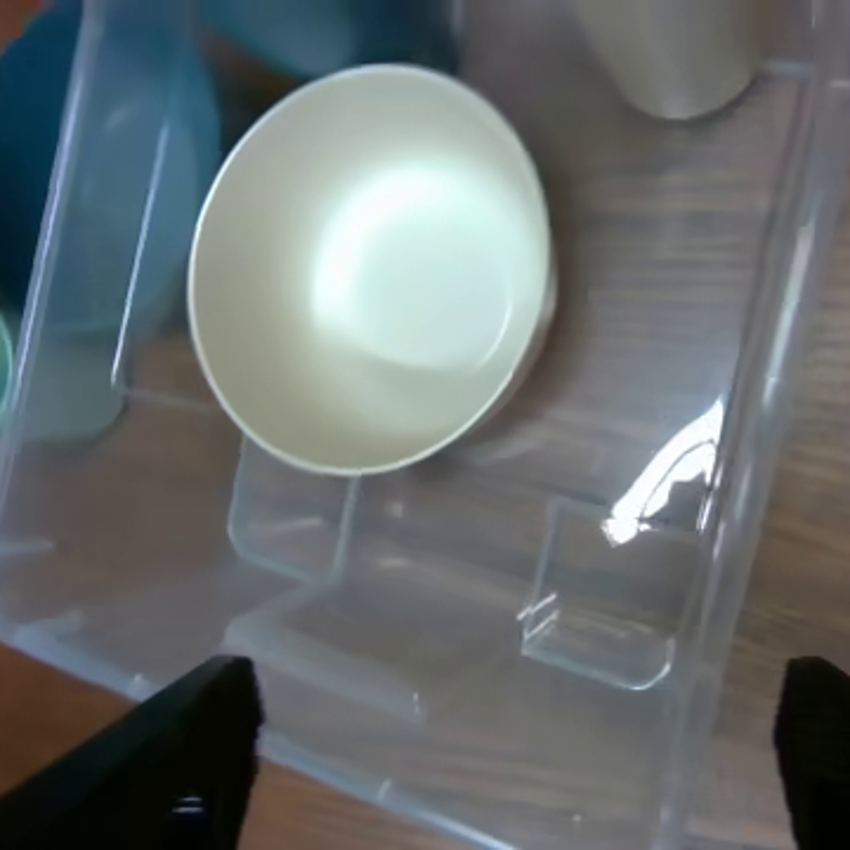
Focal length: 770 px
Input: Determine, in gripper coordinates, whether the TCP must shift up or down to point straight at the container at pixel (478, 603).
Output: Down.
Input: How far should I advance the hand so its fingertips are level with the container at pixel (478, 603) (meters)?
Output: 0.229 m.
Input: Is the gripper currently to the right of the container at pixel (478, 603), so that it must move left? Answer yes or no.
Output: Yes.
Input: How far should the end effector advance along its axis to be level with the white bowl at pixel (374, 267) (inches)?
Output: 12.3 in.
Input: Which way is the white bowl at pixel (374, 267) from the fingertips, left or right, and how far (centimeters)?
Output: 6.9 cm left.
